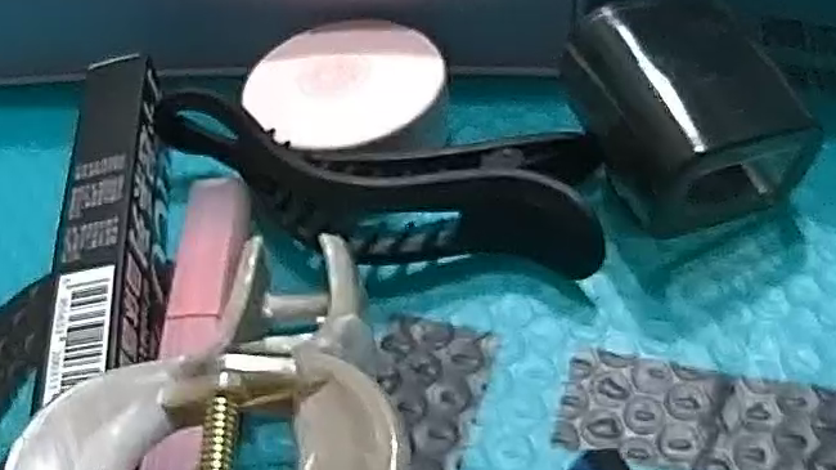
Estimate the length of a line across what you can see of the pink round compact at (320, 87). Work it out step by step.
True span ≈ 5.1 cm
Edge pixels: (242, 89), (446, 85)
Span in the image = √((446 − 242)² + (89 − 85)²) = 204 px
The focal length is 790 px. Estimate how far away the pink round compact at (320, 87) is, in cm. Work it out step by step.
Depth = focal length × true span / span in the image = 790 × 5.1 / 204 = 19.7 cm
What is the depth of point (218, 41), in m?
0.224
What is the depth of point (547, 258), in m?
0.164
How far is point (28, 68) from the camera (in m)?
0.255
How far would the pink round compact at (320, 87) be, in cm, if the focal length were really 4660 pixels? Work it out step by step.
Depth = focal length × true span / span in the image = 4660 × 5.1 / 204 = 116.5 cm
